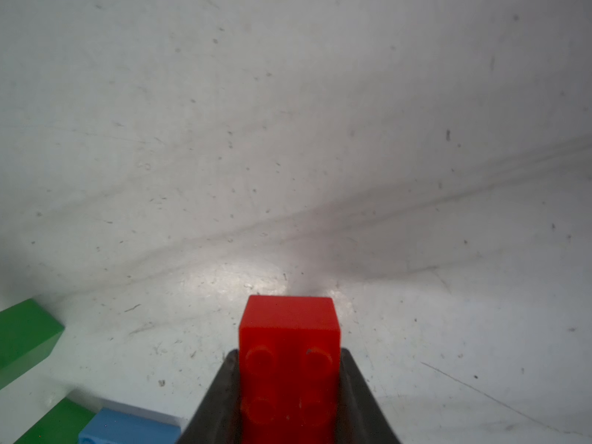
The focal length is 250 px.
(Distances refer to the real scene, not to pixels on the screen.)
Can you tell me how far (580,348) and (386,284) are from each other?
0.337 ft

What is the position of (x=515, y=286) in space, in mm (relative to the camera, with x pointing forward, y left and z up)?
(131, -112, -31)

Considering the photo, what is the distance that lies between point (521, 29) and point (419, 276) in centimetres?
11.1

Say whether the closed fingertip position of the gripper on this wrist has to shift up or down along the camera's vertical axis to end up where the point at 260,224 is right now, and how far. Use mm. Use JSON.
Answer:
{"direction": "up", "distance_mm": 50}

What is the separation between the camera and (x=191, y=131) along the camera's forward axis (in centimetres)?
13.1

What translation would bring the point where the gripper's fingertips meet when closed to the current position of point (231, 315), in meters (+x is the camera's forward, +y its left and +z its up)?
(0.057, 0.038, -0.003)

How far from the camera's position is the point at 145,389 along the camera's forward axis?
0.560ft

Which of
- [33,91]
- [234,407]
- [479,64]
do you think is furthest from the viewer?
[33,91]

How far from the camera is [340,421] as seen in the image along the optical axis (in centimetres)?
7.6

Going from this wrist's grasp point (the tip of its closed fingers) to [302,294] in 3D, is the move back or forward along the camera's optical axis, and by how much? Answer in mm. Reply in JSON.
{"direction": "forward", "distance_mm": 49}

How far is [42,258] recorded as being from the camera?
15.8 centimetres

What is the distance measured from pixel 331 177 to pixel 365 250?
4.1 centimetres

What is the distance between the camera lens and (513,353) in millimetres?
138

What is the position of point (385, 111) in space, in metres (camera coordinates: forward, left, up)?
(0.121, -0.043, 0.050)

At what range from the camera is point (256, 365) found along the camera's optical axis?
77mm

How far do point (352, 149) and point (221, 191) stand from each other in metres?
0.07

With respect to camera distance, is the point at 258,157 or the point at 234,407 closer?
the point at 234,407

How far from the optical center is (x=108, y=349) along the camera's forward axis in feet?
0.55

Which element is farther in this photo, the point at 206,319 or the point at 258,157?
the point at 206,319

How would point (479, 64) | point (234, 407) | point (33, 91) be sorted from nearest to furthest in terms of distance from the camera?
point (234, 407)
point (479, 64)
point (33, 91)

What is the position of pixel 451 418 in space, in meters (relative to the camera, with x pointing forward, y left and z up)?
(0.149, -0.092, -0.108)

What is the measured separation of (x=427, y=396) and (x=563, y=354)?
0.07 metres

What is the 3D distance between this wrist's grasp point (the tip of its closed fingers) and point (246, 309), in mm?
28

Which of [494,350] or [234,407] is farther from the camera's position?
[494,350]

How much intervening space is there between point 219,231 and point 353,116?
0.301ft

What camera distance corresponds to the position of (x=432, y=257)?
0.13m

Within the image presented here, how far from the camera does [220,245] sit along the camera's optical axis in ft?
0.47
